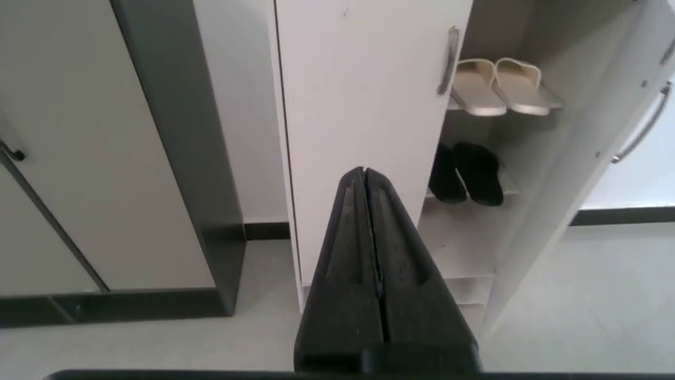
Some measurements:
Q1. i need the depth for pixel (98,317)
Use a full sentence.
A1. The distance between the lens and pixel (98,317) is 0.879 metres.

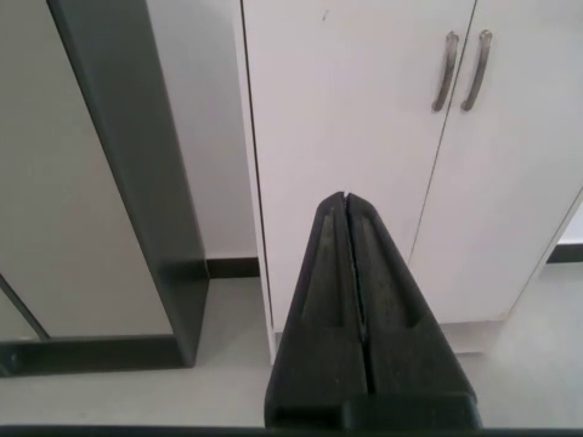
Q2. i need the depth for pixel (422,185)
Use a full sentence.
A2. The distance between the lens and pixel (422,185) is 0.562 metres.

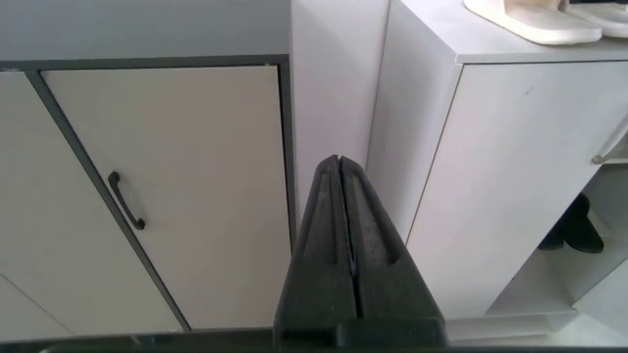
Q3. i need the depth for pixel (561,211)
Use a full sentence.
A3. The distance between the lens and pixel (561,211) is 0.487 metres.

